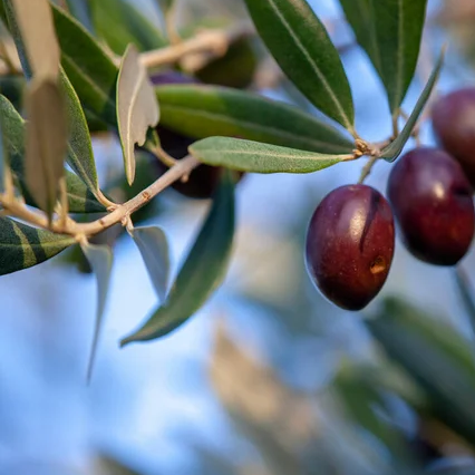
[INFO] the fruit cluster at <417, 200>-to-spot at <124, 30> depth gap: 47 mm
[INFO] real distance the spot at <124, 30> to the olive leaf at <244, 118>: 54 mm
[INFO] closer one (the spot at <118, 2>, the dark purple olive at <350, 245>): the dark purple olive at <350, 245>
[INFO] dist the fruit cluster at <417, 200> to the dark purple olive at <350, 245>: 22 mm
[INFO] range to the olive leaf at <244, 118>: 213 mm
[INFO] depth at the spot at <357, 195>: 191 mm
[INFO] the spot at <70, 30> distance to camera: 205 mm
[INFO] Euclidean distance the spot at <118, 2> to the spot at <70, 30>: 53 mm
